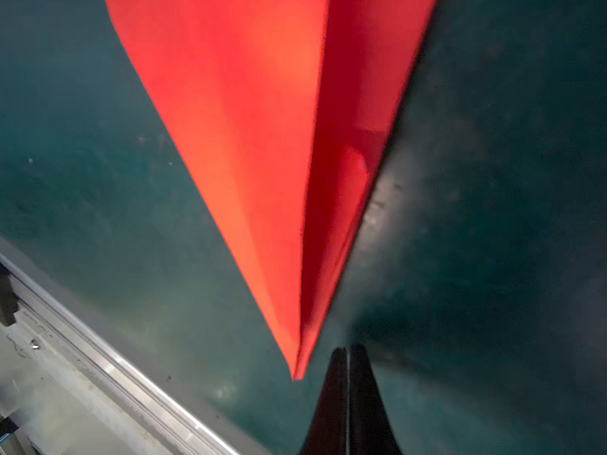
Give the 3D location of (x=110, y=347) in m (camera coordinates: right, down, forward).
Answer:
(-0.135, 0.079, 0.225)

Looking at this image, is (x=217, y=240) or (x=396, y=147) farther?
(x=217, y=240)

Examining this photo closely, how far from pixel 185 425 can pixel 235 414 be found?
0.067m

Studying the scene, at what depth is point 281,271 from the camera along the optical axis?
0.318ft

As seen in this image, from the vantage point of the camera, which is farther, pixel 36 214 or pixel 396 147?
pixel 36 214

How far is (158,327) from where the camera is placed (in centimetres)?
17.4

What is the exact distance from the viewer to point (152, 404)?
0.754 ft

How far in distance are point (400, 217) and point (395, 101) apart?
0.028 meters

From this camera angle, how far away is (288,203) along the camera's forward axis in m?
0.084

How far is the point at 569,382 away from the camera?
6.7cm

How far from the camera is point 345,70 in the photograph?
0.060m

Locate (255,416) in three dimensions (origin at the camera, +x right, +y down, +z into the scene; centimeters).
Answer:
(-2.4, 9.4, 16.0)

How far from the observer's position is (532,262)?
0.060m

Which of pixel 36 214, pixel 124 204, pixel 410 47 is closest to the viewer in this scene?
pixel 410 47

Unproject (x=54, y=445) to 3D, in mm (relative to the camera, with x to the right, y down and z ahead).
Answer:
(-357, 296, 486)

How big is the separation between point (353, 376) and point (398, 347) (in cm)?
2.1

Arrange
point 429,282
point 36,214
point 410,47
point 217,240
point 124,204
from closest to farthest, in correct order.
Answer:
point 410,47 → point 429,282 → point 217,240 → point 124,204 → point 36,214

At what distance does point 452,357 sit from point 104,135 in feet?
0.501

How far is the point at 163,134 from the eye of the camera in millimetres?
106

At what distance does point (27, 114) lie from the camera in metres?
0.148

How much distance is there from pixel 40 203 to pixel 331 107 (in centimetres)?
19.7

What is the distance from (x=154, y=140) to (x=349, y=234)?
0.082 metres

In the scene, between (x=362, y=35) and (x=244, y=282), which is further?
(x=244, y=282)
